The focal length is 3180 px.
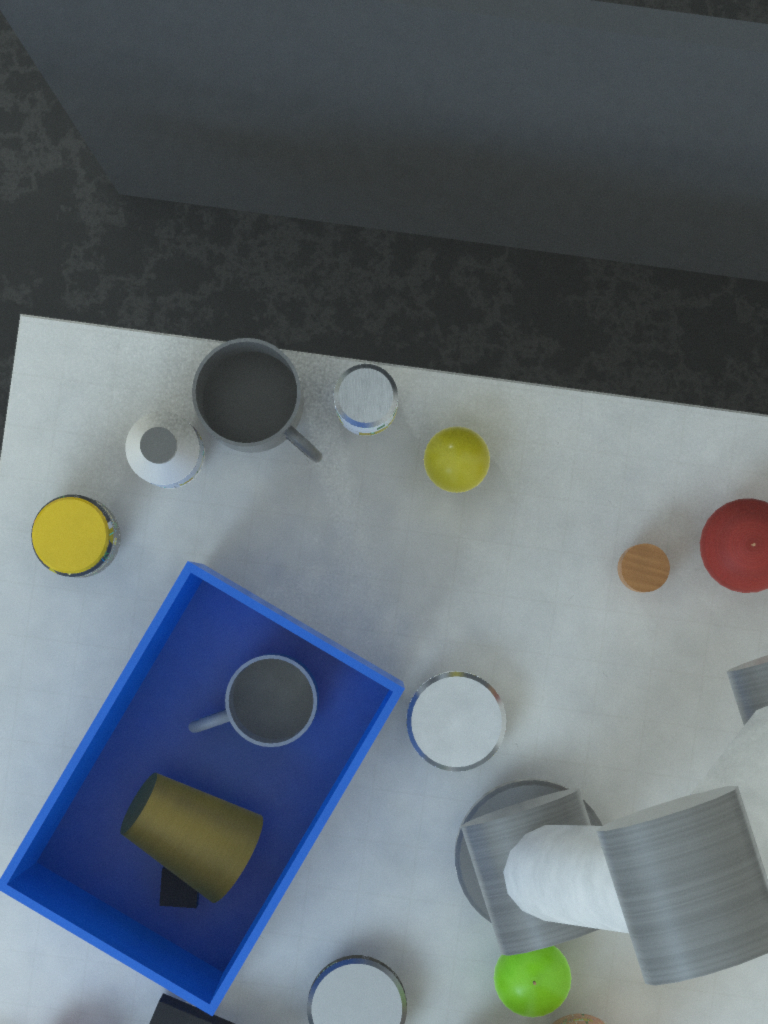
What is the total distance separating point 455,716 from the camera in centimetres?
270.6

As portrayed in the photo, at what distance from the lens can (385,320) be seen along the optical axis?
3.562m

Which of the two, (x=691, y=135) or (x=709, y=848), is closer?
(x=709, y=848)

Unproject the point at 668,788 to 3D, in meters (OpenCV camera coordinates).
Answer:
(0.245, 0.238, 2.739)

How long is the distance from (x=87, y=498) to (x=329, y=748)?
303mm

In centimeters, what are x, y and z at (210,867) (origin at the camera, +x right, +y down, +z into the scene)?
(-14.4, 29.5, 263.8)

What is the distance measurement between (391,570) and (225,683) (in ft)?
0.567

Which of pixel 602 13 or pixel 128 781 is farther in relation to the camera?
pixel 128 781

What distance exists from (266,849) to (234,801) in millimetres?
50

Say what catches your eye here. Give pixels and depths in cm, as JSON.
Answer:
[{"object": "cup", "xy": [192, 834], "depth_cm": 263.4}, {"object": "jar", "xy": [75, 536], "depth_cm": 264.8}]

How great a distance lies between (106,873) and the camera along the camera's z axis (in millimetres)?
2734

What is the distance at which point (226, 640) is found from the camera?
2740 mm

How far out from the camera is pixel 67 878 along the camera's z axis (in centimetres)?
273.4

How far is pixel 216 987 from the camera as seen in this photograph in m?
2.625

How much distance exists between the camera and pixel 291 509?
2746mm

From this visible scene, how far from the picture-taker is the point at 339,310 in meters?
3.562

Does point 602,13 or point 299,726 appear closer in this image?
point 602,13

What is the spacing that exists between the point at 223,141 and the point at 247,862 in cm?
75.0
